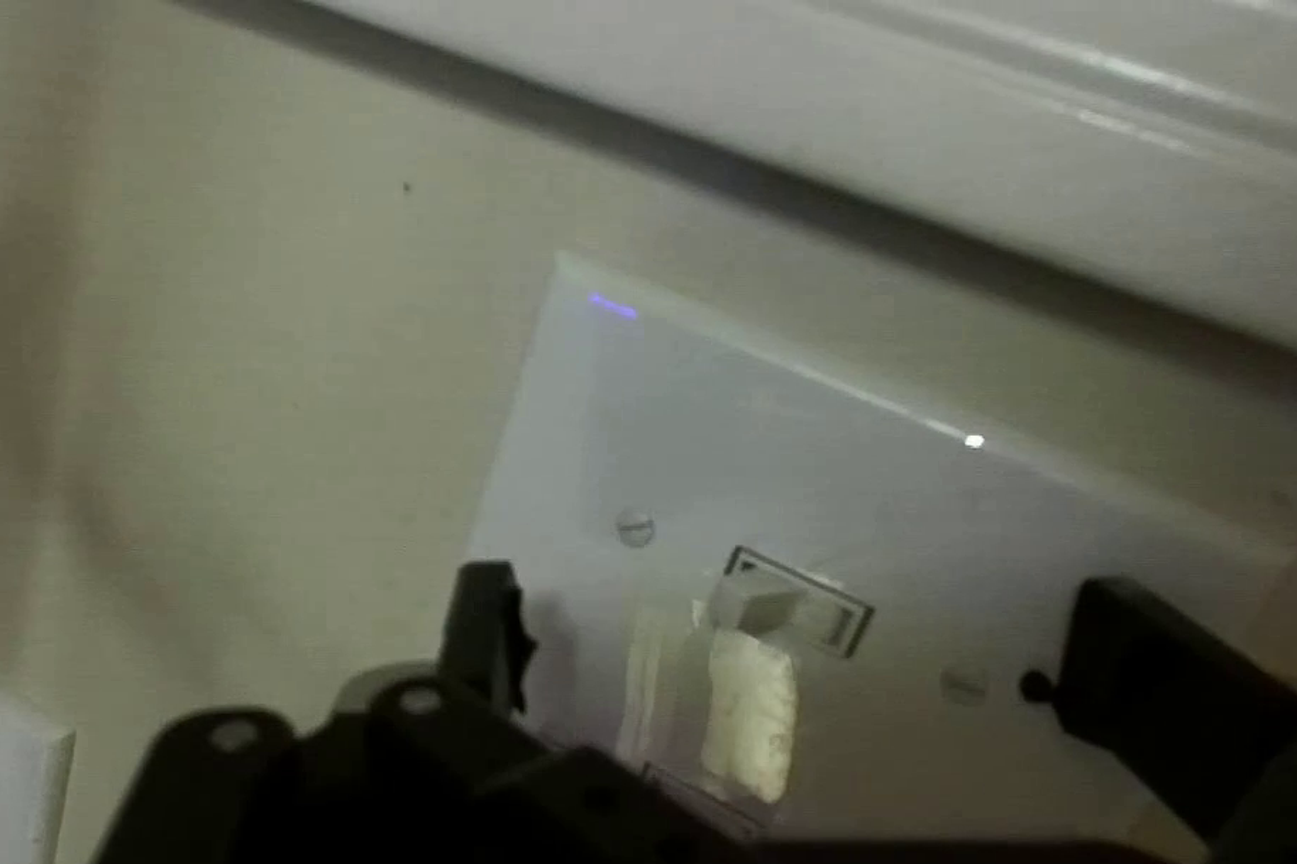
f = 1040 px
How far is the white wall plate from me, looking through this camera?
Options: 0.17 meters | 0.24 meters
=> 0.17 meters
Give the 3D distance separating the switch at (764, 605) and the yellowish block at (754, 717).
Options: 0.01 meters | 0.04 meters | 0.02 meters
=> 0.02 meters
